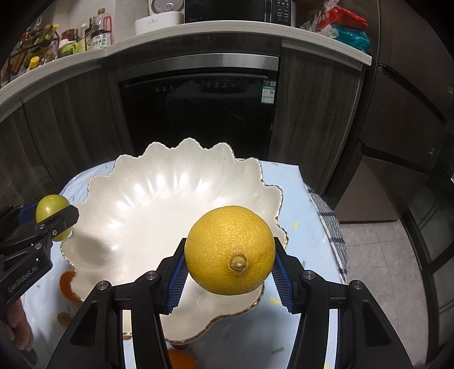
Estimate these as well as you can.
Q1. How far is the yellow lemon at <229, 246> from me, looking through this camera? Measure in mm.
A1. approx. 75 mm

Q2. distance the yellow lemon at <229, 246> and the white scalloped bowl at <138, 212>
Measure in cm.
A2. approx. 23.2 cm

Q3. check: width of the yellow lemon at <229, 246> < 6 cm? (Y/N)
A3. Y

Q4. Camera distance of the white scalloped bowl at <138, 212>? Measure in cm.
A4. approx. 25.4 cm

